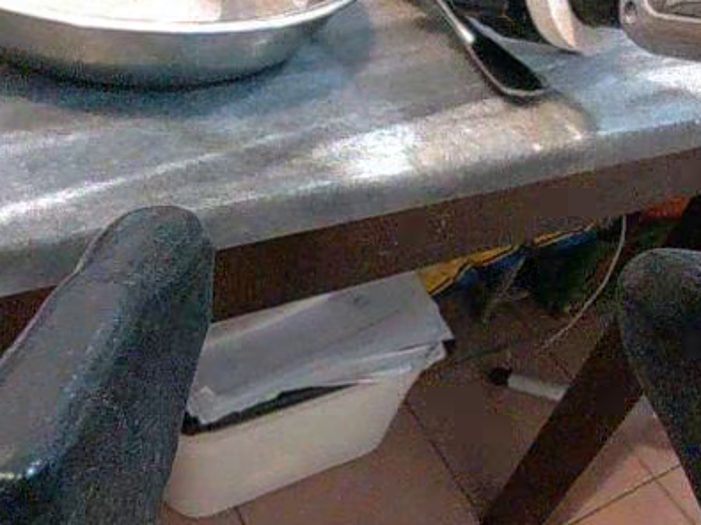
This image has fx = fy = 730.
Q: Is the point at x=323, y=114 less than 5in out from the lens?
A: no
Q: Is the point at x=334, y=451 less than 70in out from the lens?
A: yes
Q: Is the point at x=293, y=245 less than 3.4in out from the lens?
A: no
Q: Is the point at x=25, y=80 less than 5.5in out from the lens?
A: no
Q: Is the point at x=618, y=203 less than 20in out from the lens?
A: yes
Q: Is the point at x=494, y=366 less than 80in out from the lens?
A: yes
